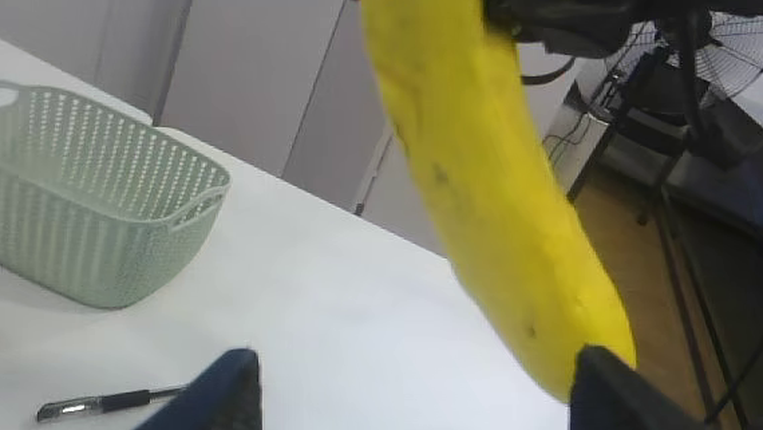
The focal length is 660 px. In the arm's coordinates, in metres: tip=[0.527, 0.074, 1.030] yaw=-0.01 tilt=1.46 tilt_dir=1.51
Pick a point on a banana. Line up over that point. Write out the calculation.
Banana: pixel (521, 255)
Spot straight below the gripper: below the picture
Gap right in the picture ≈ 0.048 m
Gap up in the picture ≈ 0.107 m
Picture right, in the arm's axes = (cos(yaw), sin(yaw)) = (cos(-0.01), sin(-0.01)) = (1.000, -0.010)
Picture up, in the arm's axes = (-sin(yaw), cos(yaw)) = (0.010, 1.000)
Move = gap right * picture right + gap up * picture up = 0.048 * (1.000, -0.010) + 0.107 * (0.010, 1.000) = (0.049, 0.107) m
Target = tip + move = (0.527, 0.074) + (0.049, 0.107) = (0.576, 0.181) m
Distance to move = sqrt(0.049^2 + 0.107^2) = 0.118 m
Lined up before the move (within 0.02 m)? 0.118 >= 0.02, so no
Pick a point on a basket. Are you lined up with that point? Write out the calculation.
Basket: pixel (75, 236)
Spot straight below the gripper: below the picture
Gap right in the picture ≈ -0.165 m
Gap up in the picture ≈ 0.319 m
Picture right, in the arm's axes = (cos(yaw), sin(yaw)) = (cos(-0.01), sin(-0.01)) = (1.000, -0.010)
Picture up, in the arm's axes = (-sin(yaw), cos(yaw)) = (0.010, 1.000)
Move = gap right * picture right + gap up * picture up = -0.165 * (1.000, -0.010) + 0.319 * (0.010, 1.000) = (-0.162, 0.321) m
Target = tip + move = (0.527, 0.074) + (-0.162, 0.321) = (0.365, 0.395) m
Distance to move = sqrt((-0.162)^2 + 0.321^2) = 0.360 m
Lined up (within 0.02 m)? 0.360 >= 0.02, so no
